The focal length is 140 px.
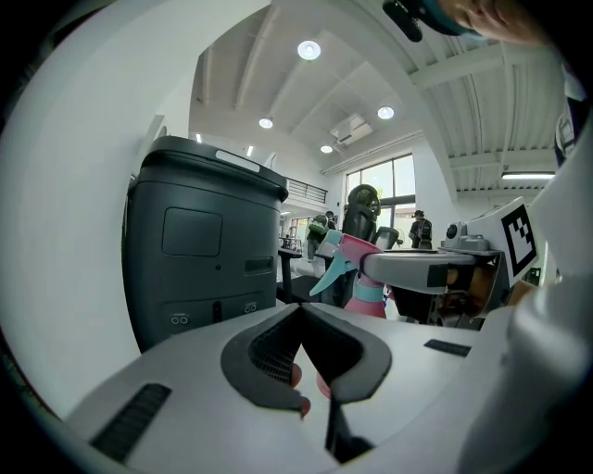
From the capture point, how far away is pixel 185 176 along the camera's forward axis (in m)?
0.294

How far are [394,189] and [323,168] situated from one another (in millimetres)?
3784

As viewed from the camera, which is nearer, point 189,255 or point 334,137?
point 189,255

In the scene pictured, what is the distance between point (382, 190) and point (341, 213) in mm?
2091

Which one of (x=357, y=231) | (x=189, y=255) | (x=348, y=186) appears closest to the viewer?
(x=189, y=255)

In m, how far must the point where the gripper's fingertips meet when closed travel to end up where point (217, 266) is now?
0.355

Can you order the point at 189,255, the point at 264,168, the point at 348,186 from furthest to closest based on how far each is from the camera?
the point at 348,186 > the point at 264,168 > the point at 189,255

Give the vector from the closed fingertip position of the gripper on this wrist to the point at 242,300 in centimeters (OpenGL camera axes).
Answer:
(-19.5, -16.3, -31.7)

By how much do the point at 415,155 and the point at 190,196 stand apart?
5.854 metres

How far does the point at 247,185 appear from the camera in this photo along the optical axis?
41.9 centimetres

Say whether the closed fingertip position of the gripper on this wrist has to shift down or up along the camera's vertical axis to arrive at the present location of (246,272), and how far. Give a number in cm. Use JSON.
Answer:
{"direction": "down", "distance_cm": 6.8}

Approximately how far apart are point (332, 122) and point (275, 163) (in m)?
2.862

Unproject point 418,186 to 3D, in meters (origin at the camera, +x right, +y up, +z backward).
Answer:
(3.825, 1.584, -3.496)

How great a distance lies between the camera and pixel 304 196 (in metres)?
6.678

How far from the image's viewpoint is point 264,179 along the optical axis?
1.326 ft

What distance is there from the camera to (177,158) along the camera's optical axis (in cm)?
27.0

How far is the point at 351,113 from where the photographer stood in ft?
12.402

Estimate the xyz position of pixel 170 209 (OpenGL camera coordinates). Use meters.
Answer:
(-0.321, 0.067, -0.278)

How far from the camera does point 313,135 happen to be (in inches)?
211.00

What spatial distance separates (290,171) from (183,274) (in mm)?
6511

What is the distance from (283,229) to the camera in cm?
698.2

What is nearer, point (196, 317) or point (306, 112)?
point (196, 317)

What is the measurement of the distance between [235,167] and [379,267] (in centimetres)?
38.4

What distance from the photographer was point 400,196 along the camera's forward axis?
424.9 cm

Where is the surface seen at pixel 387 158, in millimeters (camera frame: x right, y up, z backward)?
(3528, 3057, -4532)

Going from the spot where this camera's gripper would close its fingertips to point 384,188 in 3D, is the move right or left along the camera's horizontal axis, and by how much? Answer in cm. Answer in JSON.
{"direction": "right", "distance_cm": 342.1}

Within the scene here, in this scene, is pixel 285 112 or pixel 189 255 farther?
pixel 285 112
